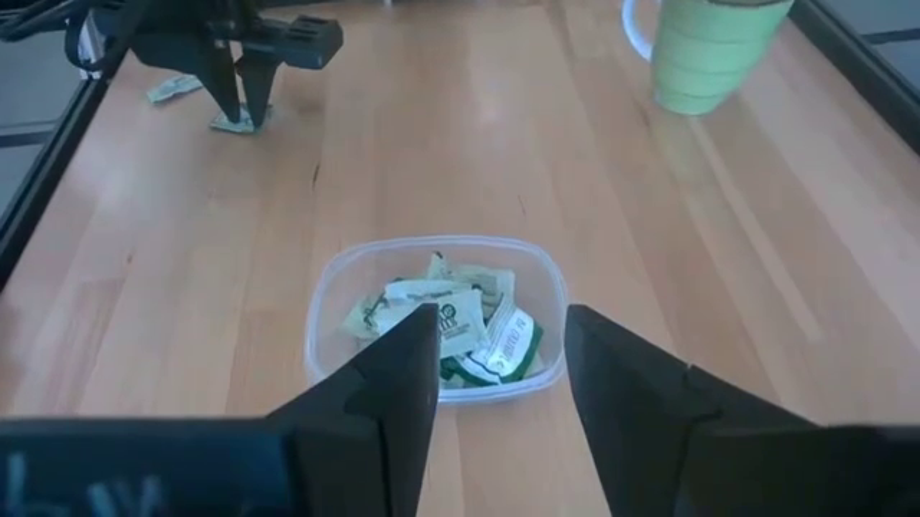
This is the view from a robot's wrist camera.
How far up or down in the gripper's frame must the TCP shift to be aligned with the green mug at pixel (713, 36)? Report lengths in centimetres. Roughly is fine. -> Up: 9 centimetres.
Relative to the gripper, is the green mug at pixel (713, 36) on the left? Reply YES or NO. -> NO.
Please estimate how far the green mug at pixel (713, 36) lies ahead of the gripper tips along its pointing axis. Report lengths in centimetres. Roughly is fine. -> 27 centimetres.
